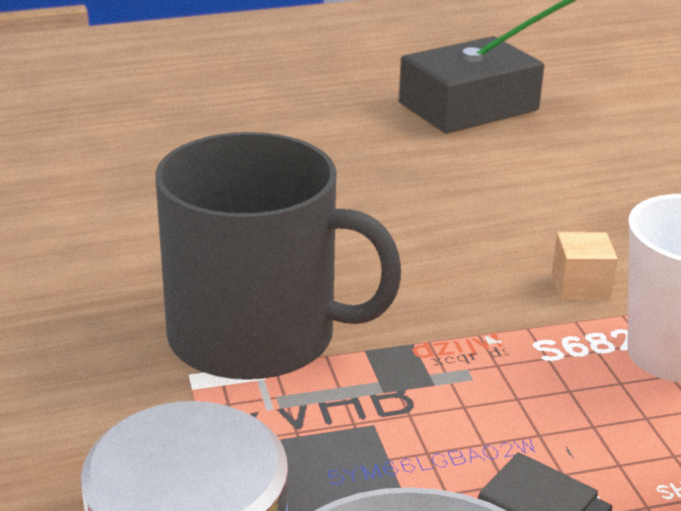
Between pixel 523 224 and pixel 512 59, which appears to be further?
pixel 512 59

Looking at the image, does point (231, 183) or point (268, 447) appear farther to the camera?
point (231, 183)

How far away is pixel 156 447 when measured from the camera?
1.600ft

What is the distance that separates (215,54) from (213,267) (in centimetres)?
43.4

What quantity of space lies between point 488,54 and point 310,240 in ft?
1.139

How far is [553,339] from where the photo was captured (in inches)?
24.38

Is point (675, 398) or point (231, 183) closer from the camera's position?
point (675, 398)

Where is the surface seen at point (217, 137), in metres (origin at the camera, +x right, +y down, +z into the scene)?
(-0.064, -0.061, 0.604)

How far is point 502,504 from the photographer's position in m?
0.497

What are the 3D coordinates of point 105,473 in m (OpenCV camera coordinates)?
(-0.096, 0.089, 0.474)

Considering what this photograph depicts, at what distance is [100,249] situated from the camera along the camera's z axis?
0.690 meters

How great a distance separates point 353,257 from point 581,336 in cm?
14.5

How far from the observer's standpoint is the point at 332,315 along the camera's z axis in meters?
0.594

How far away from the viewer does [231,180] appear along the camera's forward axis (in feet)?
2.033

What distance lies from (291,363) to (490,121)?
325 millimetres

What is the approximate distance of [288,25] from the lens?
1007 mm

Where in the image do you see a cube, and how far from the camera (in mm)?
[584, 266], 642 mm

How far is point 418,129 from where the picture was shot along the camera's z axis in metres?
0.837
